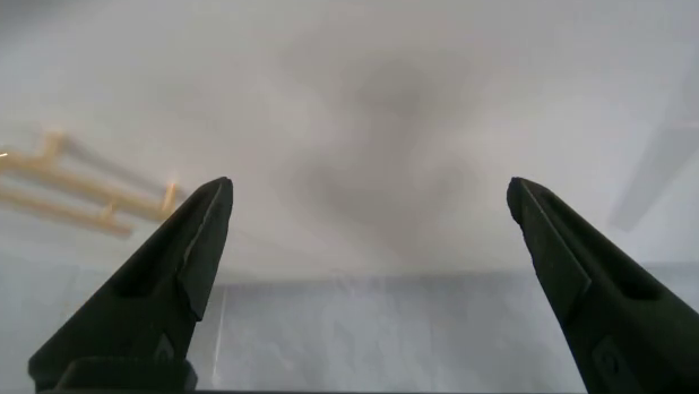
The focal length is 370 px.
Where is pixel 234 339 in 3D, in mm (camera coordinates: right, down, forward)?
(-286, 353, 918)

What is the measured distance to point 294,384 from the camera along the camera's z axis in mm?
814

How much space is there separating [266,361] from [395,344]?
1.070ft

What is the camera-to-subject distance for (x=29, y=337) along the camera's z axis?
1.892 ft

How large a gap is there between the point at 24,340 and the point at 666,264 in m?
0.89

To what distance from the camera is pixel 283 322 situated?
2.857ft

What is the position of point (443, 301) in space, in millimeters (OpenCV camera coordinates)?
(180, 200, 711)

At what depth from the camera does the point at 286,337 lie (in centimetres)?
85.4

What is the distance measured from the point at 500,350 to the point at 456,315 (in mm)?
92

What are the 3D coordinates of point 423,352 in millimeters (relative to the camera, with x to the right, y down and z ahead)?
(140, 295, 704)

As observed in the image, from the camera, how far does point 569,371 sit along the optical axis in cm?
59.9

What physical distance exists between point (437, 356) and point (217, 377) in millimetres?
555

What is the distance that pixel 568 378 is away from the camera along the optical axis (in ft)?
1.96

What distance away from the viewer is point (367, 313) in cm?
77.6

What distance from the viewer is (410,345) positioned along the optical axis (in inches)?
28.31

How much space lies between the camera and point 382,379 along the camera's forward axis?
728 mm

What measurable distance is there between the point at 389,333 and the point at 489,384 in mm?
198

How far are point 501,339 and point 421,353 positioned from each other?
0.15m
